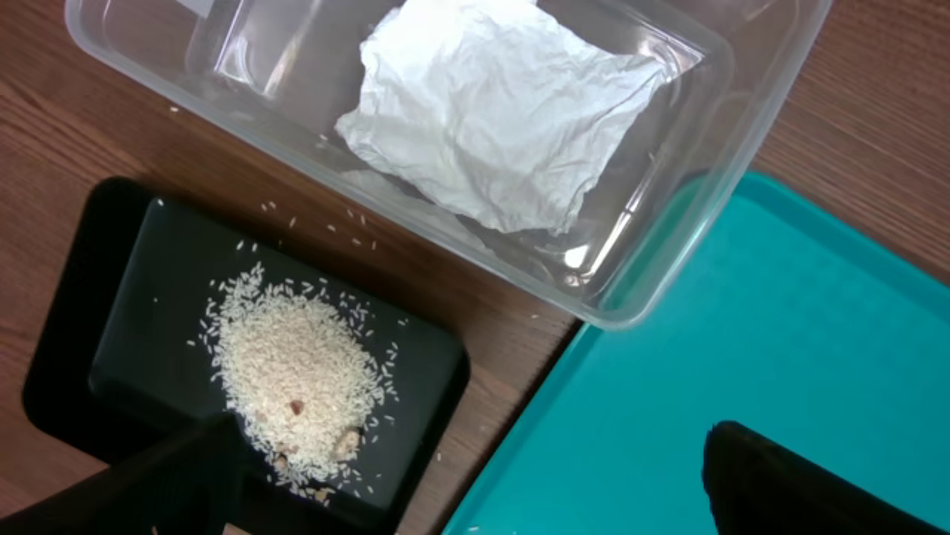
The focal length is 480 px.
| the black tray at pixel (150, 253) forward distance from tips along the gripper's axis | 0.247 m. |
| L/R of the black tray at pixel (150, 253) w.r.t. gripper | Left. |
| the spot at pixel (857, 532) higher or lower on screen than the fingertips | Lower. |
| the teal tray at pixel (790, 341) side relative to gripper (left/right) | Right. |
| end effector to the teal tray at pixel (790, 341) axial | 0.196 m. |
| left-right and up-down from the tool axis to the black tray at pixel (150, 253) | 0.239 m to the left, then 0.071 m down. |
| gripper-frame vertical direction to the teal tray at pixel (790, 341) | Down. |
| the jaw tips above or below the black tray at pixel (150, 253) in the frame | Below. |
